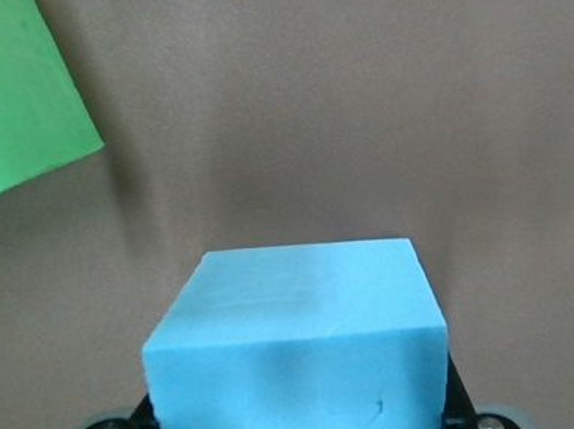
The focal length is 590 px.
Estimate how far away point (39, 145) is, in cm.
13.0
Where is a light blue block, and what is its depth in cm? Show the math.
Position in the image: (296, 362)
Endpoints: (146, 377), (445, 377)
Span in pixels = 445 − 146 = 299 px
Physical span ≈ 5.9 cm
Depth = focal length × physical span ÷ span in pixels = 590 × 5.9 ÷ 299 = 11.6 cm
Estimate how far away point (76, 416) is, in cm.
17.7
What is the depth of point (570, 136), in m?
0.172
